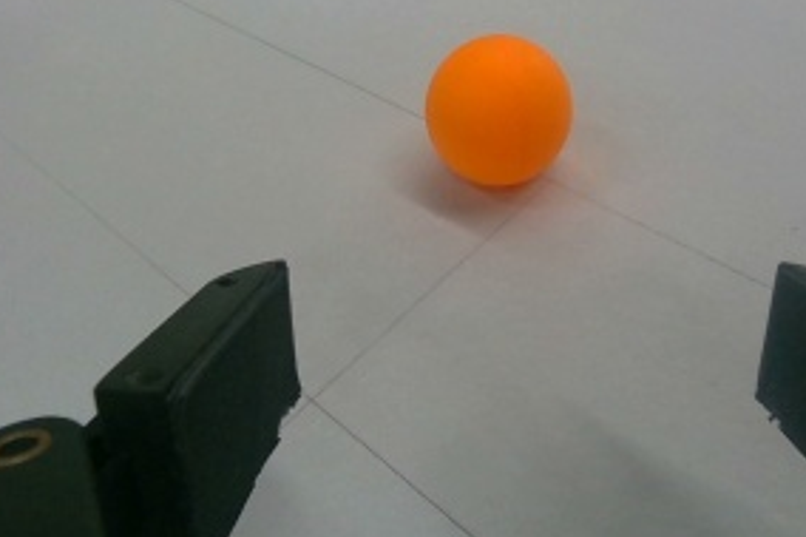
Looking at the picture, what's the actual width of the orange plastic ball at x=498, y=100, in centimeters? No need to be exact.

4

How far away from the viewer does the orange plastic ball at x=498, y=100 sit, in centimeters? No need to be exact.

15

